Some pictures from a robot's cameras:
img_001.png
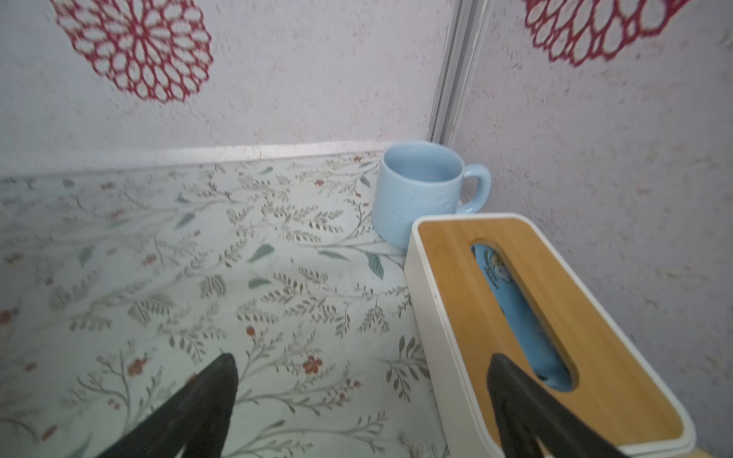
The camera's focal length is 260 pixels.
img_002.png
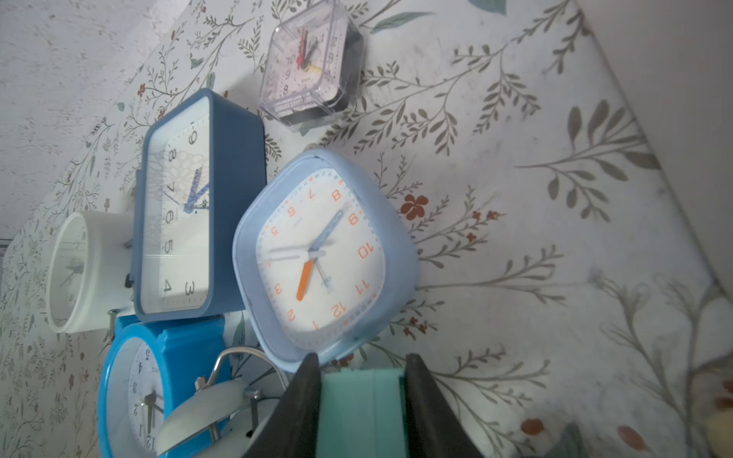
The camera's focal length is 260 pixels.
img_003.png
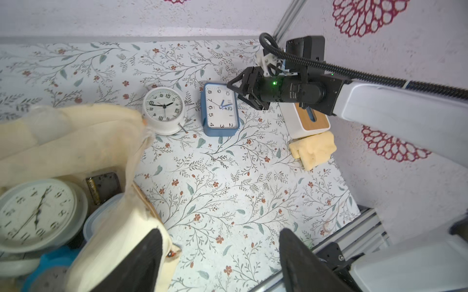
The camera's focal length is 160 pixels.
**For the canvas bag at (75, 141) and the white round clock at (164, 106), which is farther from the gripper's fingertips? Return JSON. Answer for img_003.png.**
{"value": "white round clock"}

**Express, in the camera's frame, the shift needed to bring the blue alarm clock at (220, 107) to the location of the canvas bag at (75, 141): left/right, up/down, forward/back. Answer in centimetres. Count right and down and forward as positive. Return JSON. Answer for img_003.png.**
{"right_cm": -20.6, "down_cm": 9.5, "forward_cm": -23.2}

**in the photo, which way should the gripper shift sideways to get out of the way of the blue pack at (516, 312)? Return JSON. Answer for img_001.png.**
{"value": "left"}

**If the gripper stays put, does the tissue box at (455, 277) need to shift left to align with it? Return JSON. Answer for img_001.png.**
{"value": true}

